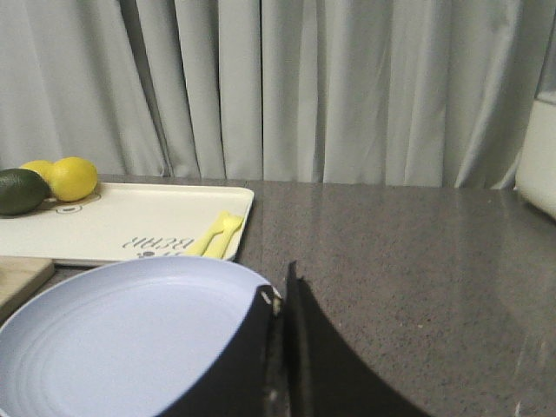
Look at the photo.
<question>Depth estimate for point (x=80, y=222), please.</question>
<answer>59.4 cm</answer>
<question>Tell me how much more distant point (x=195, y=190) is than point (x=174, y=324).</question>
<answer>33.1 cm</answer>
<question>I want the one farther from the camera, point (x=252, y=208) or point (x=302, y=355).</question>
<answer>point (x=252, y=208)</answer>
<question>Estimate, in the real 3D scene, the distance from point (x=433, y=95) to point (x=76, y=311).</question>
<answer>59.9 cm</answer>
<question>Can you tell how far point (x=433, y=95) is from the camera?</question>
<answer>70.0 cm</answer>
